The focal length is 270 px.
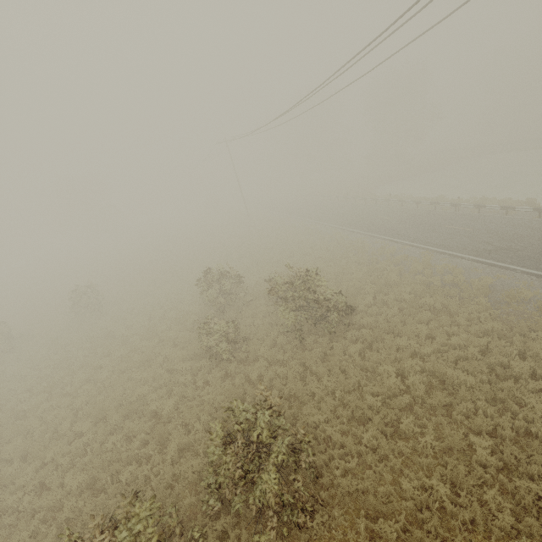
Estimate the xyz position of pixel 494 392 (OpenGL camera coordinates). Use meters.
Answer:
(7.18, -3.90, -8.69)

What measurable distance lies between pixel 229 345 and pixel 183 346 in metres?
3.79

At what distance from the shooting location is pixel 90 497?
8656 mm

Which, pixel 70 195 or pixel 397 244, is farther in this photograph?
pixel 70 195

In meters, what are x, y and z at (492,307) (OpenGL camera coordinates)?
(9.49, -1.58, -11.61)

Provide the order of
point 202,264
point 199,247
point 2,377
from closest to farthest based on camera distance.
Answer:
point 2,377 < point 202,264 < point 199,247

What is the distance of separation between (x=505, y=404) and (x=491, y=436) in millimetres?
1209

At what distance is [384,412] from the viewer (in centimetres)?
846

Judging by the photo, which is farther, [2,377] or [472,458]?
[2,377]

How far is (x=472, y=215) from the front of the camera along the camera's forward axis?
21.8 m

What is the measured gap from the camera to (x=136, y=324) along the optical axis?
18656 mm

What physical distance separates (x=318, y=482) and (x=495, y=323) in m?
8.78

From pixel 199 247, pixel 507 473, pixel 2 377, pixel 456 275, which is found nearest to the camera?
pixel 507 473

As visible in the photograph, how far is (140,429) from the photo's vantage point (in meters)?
10.5

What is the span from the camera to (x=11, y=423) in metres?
12.7

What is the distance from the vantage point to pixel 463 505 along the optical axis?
617 cm

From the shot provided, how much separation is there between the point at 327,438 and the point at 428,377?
13.9 ft

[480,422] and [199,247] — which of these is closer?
[480,422]

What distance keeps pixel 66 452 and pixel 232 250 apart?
22.0 metres
